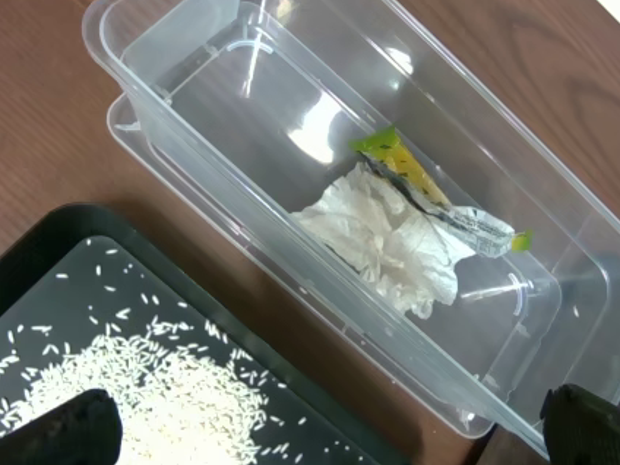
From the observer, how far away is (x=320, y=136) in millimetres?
341

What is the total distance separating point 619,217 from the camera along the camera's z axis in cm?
39.7

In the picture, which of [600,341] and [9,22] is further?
[9,22]

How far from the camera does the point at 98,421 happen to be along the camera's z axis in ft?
0.291

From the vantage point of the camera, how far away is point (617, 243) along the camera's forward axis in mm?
269

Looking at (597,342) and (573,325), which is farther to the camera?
(573,325)

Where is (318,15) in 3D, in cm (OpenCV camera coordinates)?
(0.5, -13.6, 30.0)

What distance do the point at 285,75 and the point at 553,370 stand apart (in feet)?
0.881

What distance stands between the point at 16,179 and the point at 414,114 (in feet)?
0.822

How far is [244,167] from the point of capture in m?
0.325

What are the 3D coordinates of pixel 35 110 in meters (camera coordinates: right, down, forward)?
(-0.171, -0.076, 0.303)

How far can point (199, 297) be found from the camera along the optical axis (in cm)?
29.4

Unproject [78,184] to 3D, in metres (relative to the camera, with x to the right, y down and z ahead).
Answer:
(-0.143, -0.029, 0.299)

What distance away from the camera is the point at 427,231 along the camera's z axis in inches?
11.62

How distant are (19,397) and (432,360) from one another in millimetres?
227

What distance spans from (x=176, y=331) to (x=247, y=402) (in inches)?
2.45

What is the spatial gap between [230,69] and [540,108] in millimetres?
261

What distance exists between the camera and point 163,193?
0.309 metres

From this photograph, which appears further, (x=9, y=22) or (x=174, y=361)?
(x=9, y=22)

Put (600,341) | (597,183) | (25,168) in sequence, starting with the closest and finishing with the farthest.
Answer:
(600,341) → (25,168) → (597,183)

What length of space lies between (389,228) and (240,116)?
0.129 m

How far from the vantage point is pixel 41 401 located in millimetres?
266

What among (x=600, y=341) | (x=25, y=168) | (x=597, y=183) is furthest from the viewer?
(x=597, y=183)
